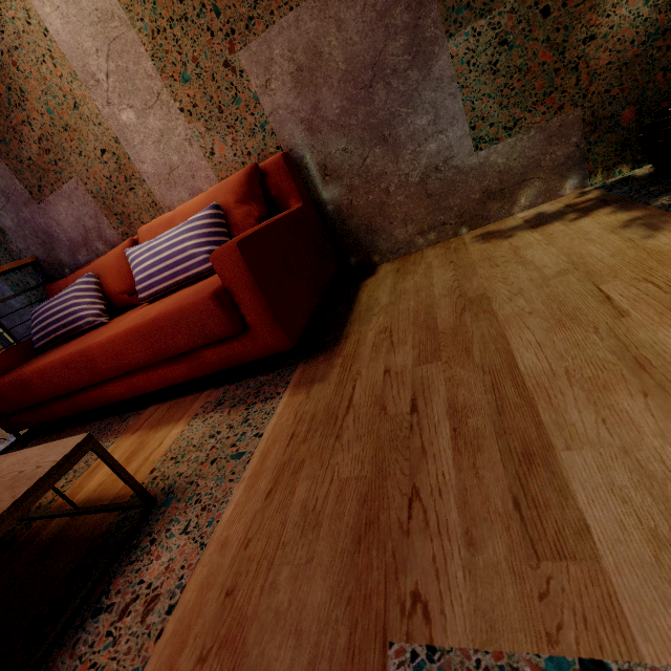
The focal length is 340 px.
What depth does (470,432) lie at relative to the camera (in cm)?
79

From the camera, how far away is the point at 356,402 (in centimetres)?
109

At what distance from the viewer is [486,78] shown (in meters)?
1.68

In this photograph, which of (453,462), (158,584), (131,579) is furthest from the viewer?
(131,579)

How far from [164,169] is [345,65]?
1.33 meters

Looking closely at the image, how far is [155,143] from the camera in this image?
218 cm

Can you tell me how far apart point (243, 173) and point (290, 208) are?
0.31m

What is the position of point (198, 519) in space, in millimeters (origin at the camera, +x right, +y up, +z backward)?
(-385, -518, -945)

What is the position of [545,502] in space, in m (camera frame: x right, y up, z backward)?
(0.37, -0.30, -0.60)

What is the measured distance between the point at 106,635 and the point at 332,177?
2.16 meters

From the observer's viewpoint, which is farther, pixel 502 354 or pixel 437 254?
pixel 437 254

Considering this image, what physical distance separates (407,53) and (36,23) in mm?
2174

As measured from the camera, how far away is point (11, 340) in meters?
3.44

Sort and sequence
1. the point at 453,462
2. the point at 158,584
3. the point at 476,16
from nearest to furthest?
the point at 453,462 < the point at 158,584 < the point at 476,16

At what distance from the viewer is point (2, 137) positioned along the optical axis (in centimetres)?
238

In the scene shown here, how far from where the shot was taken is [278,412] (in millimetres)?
1243

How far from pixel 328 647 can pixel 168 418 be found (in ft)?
4.43

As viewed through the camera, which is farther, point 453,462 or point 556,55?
point 556,55

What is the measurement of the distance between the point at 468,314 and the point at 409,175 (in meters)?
1.12

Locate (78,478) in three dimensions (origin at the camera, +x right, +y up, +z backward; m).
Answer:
(-1.15, -0.64, -1.50)

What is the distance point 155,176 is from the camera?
229 cm

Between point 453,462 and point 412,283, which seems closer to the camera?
point 453,462

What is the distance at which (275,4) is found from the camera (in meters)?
1.70
